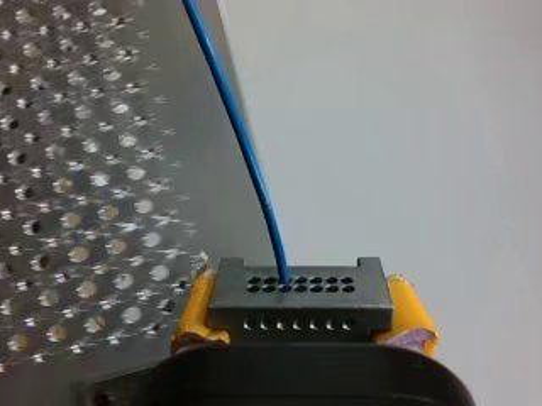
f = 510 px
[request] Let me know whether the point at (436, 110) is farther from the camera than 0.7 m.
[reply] No.
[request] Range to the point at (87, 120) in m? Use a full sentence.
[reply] The point at (87, 120) is at a depth of 0.300 m.
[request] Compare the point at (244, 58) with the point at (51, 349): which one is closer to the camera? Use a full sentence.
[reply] In the depth comparison of the point at (244, 58) and the point at (51, 349), the closer one is the point at (51, 349).
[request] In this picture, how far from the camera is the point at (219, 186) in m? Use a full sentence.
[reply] By my estimate, the point at (219, 186) is 0.309 m from the camera.
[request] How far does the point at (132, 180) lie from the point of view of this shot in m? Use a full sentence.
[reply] From where the picture was taken, the point at (132, 180) is about 0.300 m away.
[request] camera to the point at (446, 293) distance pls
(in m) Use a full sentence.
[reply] In camera coordinates, the point at (446, 293) has a depth of 0.348 m.
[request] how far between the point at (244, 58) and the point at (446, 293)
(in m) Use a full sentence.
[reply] A straight line from the point at (244, 58) to the point at (446, 293) would be 0.208 m long.
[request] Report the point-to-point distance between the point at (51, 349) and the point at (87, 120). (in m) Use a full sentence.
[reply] The actual distance between the point at (51, 349) and the point at (87, 120) is close to 0.129 m.
